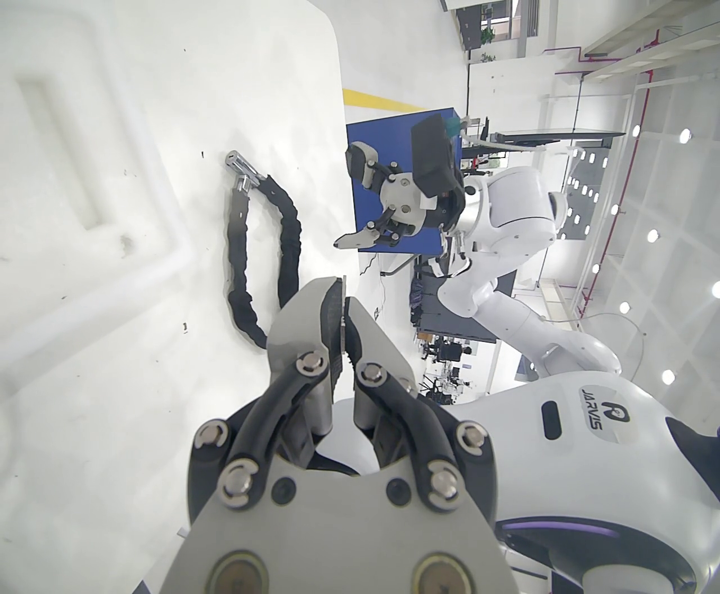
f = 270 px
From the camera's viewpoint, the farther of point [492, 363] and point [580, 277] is point [580, 277].
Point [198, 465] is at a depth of 6.5 cm.
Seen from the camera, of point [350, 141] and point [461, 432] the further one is point [350, 141].
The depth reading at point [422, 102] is 338.7 cm.
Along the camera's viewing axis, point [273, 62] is 36.4 cm out.
